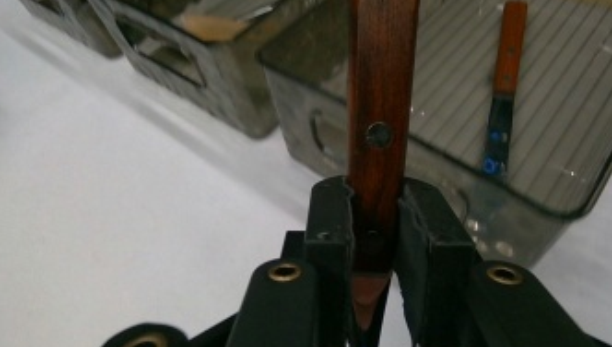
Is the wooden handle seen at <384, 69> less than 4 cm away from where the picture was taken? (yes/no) No
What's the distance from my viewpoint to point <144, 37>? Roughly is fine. 30 cm
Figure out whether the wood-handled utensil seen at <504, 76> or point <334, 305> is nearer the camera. Point <334, 305>
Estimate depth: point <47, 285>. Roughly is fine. 23 cm
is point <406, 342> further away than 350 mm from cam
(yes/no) No
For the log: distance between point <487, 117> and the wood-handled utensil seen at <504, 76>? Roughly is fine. 3 cm
